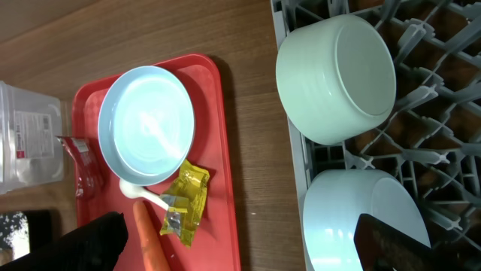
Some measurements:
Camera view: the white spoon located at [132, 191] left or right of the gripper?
Left.

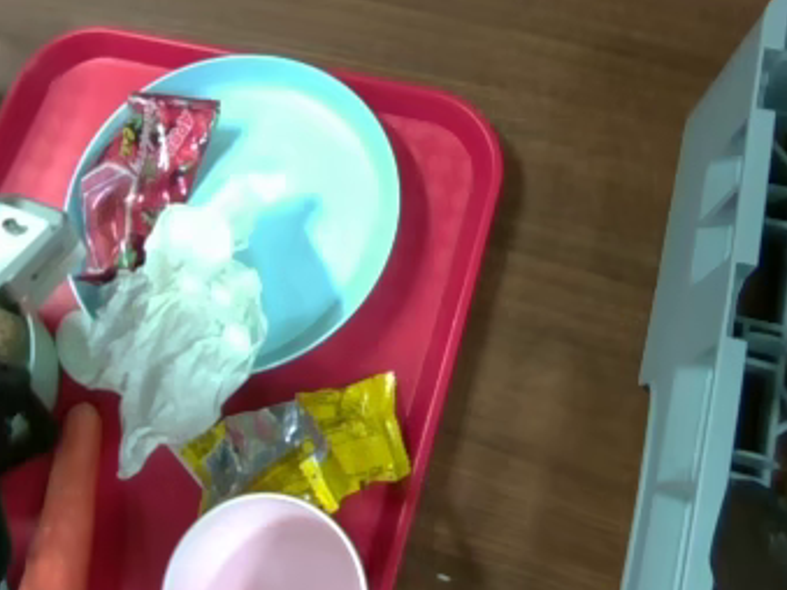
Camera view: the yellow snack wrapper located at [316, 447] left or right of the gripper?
Left.

